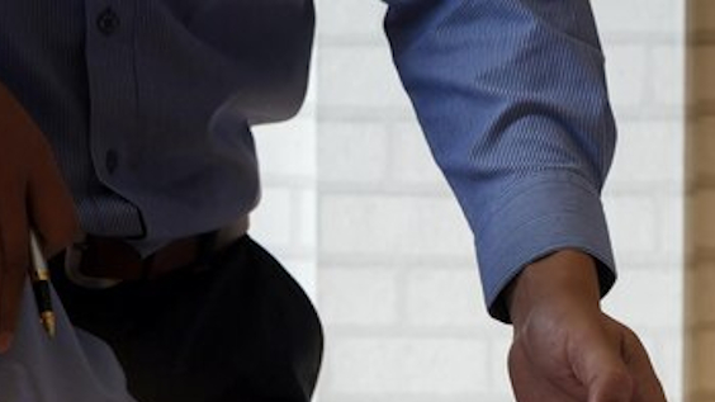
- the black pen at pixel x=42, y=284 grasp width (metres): 0.01
